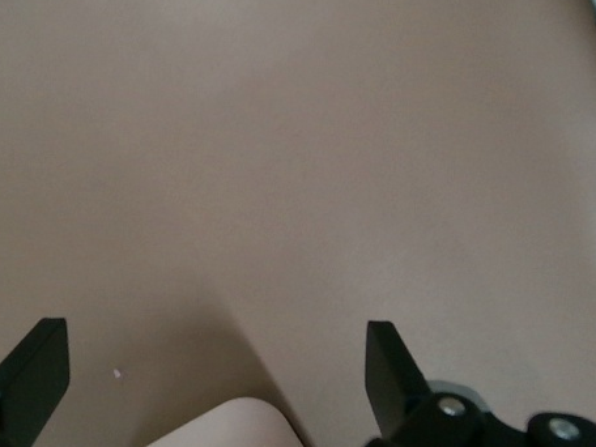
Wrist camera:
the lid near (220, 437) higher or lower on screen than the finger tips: lower
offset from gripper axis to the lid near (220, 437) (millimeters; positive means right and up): (-13, -183)
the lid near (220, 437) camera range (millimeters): 402
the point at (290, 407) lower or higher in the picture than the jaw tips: lower
